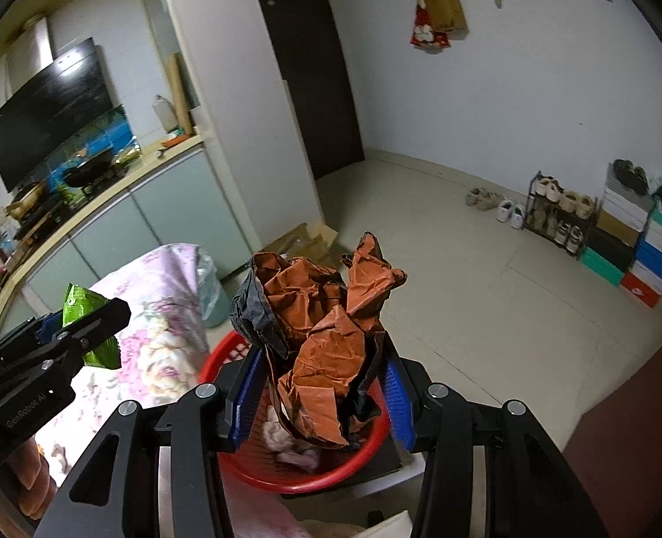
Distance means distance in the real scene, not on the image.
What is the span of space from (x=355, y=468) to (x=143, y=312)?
0.350 m

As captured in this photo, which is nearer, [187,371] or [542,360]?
[187,371]

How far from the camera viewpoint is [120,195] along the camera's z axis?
87.2cm

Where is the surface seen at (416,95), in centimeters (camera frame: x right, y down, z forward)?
(60.2, -120.2, 155.5)

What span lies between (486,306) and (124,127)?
2.081 meters

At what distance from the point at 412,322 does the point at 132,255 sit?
126.2cm

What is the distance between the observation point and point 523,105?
101.5 cm

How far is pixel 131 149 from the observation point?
1173 millimetres

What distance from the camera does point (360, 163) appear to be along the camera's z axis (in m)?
2.266

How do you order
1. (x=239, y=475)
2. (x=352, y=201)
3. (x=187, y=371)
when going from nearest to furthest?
(x=239, y=475)
(x=187, y=371)
(x=352, y=201)

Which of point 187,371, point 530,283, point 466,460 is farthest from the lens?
point 530,283

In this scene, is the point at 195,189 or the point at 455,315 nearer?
the point at 455,315

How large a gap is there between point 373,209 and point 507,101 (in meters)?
1.101

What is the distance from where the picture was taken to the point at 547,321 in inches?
33.47

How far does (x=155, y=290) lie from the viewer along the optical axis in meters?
0.371

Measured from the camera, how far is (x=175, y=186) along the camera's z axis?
1021mm

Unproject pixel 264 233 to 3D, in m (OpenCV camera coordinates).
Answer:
(-0.279, -0.149, 1.122)

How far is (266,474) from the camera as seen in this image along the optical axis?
0.202 meters

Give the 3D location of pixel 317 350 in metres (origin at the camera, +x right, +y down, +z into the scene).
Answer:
(-0.005, 0.028, 0.091)

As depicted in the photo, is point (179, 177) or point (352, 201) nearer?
point (179, 177)

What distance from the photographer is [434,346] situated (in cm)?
92.6

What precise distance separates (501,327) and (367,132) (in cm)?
192.2

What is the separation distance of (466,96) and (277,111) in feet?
3.925
